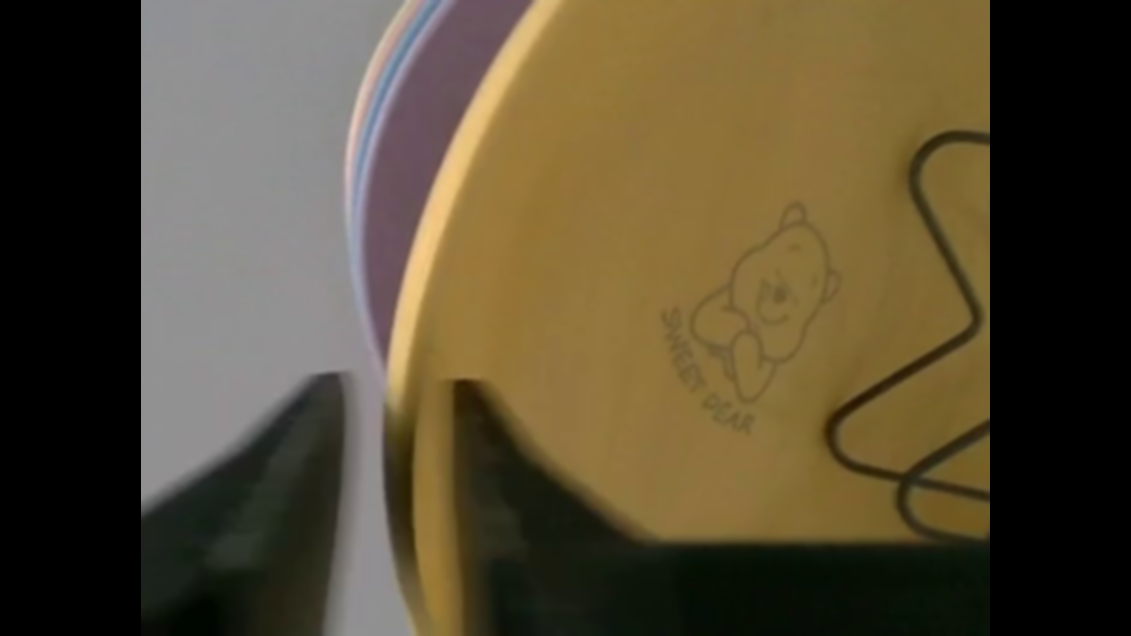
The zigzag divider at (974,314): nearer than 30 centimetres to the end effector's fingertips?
Yep

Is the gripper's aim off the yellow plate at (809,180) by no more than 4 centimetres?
Nope

